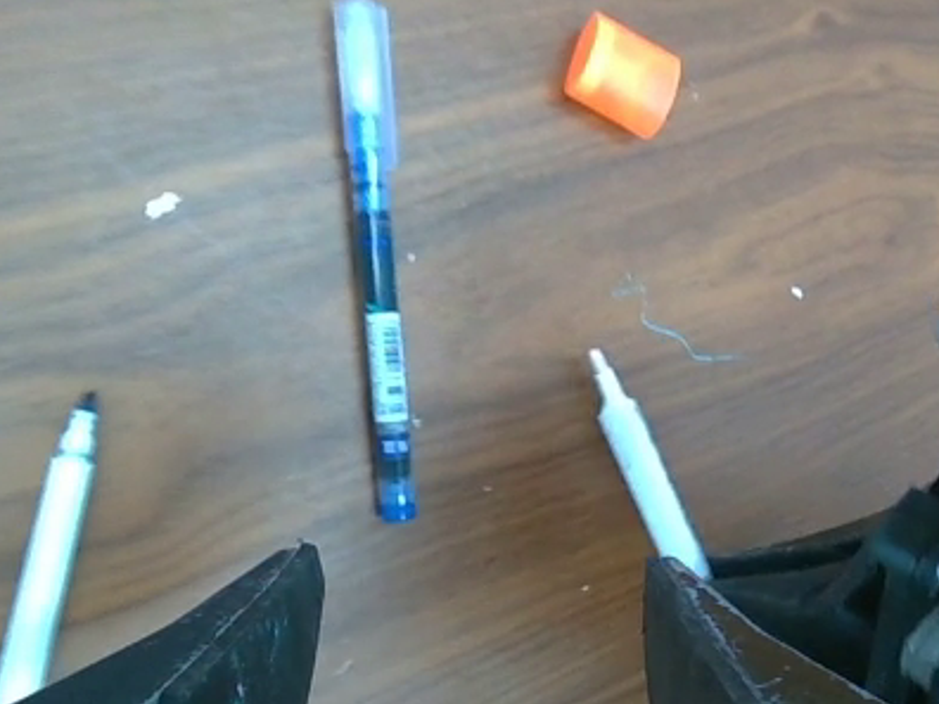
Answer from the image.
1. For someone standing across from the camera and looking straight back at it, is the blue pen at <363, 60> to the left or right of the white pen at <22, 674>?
Left
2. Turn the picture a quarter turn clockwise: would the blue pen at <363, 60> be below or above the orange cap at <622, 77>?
Above
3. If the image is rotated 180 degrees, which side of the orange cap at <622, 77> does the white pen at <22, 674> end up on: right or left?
Right
